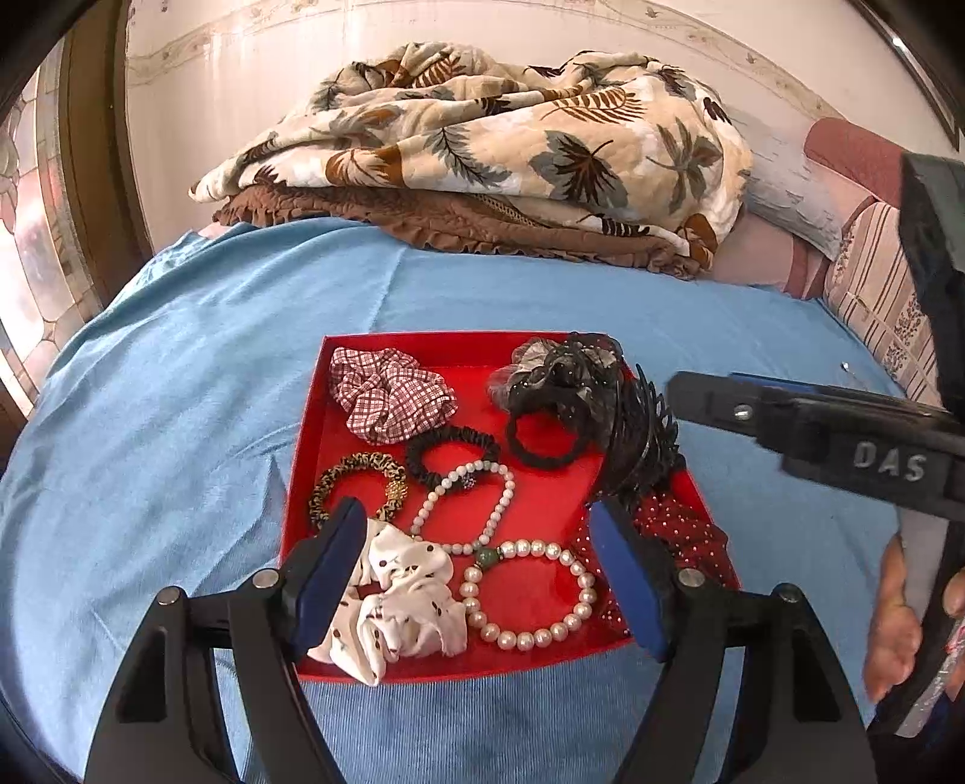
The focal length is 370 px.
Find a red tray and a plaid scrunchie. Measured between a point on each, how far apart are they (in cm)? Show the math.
Red tray: pixel (305, 423), depth ≈ 20.7 cm
Plaid scrunchie: pixel (389, 392), depth ≈ 23.5 cm
Offset in the image plane ≈ 5.1 cm
Depth offset = 23.5 − 20.7 = 2.8 cm
Distance = √(offset in the image plane² + depth offset²) = √(5.1² + 2.8²) = 5.8 cm
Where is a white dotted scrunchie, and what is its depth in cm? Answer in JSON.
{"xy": [398, 603], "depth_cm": 12.4}
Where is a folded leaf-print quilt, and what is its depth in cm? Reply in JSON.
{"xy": [495, 151], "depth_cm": 39.7}
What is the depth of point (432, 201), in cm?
46.7
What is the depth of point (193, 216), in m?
0.677
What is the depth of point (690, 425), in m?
0.287
